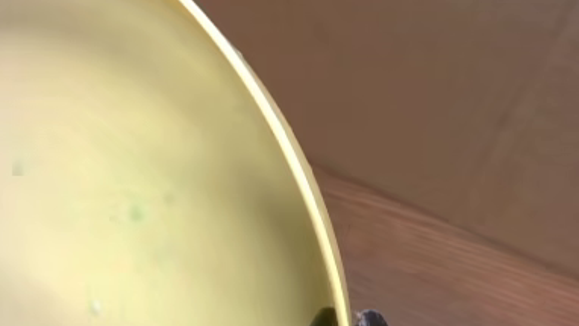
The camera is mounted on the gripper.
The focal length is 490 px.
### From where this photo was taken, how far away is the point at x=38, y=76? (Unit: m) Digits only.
0.128

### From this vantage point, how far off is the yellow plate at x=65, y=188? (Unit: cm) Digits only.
13.0

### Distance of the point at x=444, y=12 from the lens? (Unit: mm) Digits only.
384

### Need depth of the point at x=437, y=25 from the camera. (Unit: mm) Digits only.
392

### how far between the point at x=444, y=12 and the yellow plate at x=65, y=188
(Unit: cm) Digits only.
33.7

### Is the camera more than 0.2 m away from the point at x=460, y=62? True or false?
True

